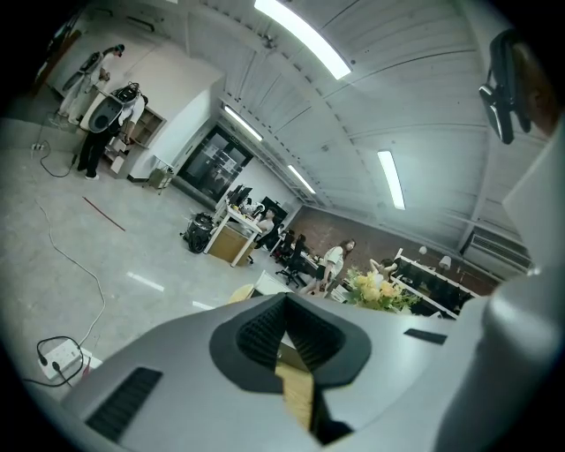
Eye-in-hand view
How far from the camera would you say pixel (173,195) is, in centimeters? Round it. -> I'd estimate 278 cm.
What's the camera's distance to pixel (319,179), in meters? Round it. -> Roughly 3.86 m.
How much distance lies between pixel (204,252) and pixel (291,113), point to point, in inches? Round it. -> I get 115 in.
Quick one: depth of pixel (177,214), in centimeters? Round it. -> Its depth is about 211 cm.
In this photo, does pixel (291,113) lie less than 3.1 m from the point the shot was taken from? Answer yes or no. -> Yes.
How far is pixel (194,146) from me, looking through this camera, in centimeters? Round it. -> Somewhere near 357 cm.
